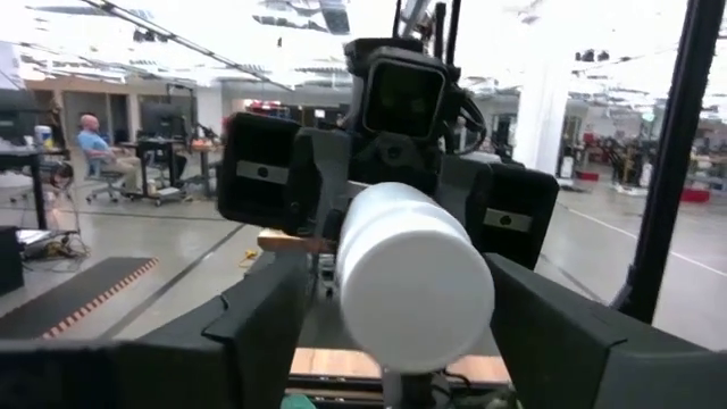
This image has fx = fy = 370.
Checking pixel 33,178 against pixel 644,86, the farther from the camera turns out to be pixel 644,86.
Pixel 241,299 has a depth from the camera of 7.3 cm.
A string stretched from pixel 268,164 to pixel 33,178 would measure 495.9 cm.
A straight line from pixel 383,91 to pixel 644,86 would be 714.1 cm long.
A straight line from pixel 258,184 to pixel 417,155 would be 9.9 cm long.
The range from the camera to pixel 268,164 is 21.7 cm.
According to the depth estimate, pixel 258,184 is 21.9 cm from the camera.
